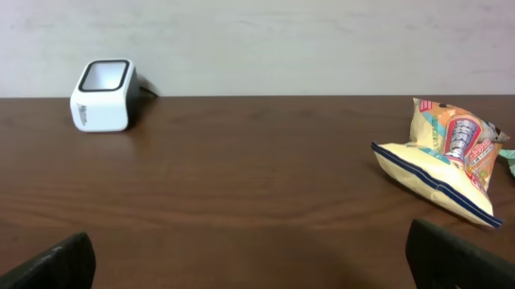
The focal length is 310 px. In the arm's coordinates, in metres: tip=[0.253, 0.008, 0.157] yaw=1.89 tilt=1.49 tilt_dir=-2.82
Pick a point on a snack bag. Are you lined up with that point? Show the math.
Snack bag: pixel (441, 163)
Where the gripper would land, going straight down: below the picture
Error right in the picture ≈ 0.209 m
Error up in the picture ≈ 0.208 m
Picture right, in the arm's axes = (cos(yaw), sin(yaw)) = (cos(1.89), sin(1.89)) = (-0.314, 0.949)
Picture up, in the arm's axes = (-sin(yaw), cos(yaw)) = (-0.949, -0.314)
Move = error right × picture right + error up × picture up = 0.209 × (-0.314, 0.949) + 0.208 × (-0.949, -0.314) = (-0.263, 0.133) m
Target = tip + move = (0.253, 0.008) + (-0.263, 0.133) = (-0.010, 0.141) m
Distance to move = √((-0.263)² + 0.133²) = 0.295 m
Lined up (within 0.02 m)? 0.295 ≥ 0.02, so no
